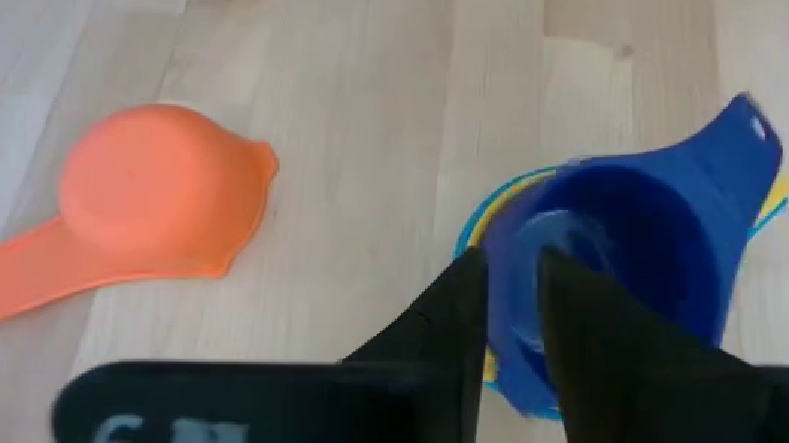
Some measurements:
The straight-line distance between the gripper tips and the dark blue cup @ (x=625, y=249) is 8.9 centimetres.
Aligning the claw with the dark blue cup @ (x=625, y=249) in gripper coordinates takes 5.0 centimetres right and 3.2 centimetres down.
